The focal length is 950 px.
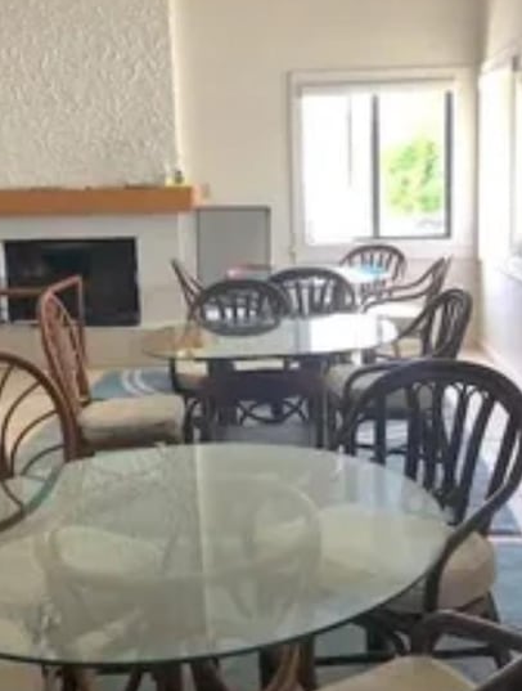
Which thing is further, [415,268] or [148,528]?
[415,268]

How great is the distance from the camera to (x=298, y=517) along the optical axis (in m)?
1.98

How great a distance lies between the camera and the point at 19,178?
23.0ft

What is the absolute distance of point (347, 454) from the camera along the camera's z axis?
2.44 metres

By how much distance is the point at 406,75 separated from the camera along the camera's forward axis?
6.88 m

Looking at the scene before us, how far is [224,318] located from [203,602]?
2.85 m

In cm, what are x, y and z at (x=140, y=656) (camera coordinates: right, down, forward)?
(-18, 47, 145)

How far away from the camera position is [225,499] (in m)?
2.08

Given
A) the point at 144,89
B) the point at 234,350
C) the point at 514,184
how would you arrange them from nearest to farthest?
the point at 234,350 < the point at 514,184 < the point at 144,89

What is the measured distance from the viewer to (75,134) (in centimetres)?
694

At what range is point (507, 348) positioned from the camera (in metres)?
6.09

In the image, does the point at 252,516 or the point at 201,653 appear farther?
the point at 252,516

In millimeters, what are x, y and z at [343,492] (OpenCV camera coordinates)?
(187, 330, 2134)

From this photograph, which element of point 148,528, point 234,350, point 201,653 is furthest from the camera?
point 234,350

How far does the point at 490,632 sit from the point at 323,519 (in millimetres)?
573

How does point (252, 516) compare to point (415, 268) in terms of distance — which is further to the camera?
point (415, 268)

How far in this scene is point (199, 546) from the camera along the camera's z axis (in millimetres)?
1830

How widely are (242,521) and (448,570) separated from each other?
46cm

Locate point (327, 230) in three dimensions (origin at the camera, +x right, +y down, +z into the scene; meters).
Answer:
(0.51, -0.88, 7.22)

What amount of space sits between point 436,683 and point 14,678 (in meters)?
0.75

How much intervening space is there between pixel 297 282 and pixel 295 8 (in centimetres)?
294

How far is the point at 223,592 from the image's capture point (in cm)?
162

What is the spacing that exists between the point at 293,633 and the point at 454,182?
5.96m
